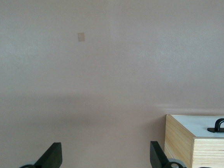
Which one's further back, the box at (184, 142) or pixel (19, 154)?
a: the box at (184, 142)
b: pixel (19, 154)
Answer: b
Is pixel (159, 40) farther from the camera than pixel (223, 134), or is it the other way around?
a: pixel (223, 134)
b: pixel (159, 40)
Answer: b
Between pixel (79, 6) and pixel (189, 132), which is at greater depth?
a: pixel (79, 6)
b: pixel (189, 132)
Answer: a
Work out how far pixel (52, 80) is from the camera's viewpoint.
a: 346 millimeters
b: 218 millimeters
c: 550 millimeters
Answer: c
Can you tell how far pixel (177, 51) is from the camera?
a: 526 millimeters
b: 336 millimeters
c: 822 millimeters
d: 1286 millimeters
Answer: a
